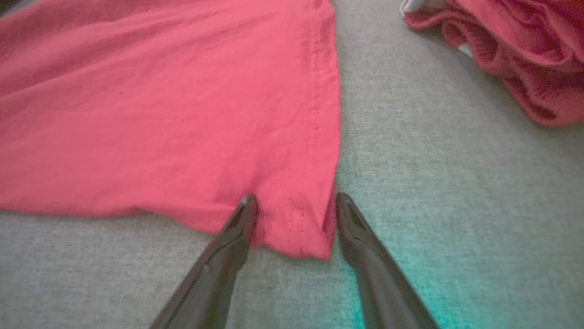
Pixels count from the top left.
Question: Let me check the distance from the spot at pixel (x=89, y=20) to the spot at pixel (x=338, y=121). (in inches) Answer in JSON.
Answer: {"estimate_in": 8.6}

Question: Measured from the camera, is the spot at pixel (x=374, y=119) farther than the spot at pixel (x=89, y=20)? Answer in JSON.
Answer: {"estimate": false}

Question: Checking: how far is the spot at pixel (x=410, y=53) from my camera right now (inches)? Answer in JSON.
Answer: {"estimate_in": 5.8}

Question: So how far is the spot at pixel (x=127, y=236) from the spot at pixel (x=142, y=222) (inches)? Answer in JSON.
Answer: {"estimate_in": 0.3}

Question: Give me the depth of the spot at pixel (x=445, y=119). (in inches) Answer in JSON.
Answer: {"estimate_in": 4.6}

Question: Would you say the spot at pixel (x=338, y=121) lies more than 6 inches from where the camera is? Answer in JSON.
Answer: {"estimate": false}

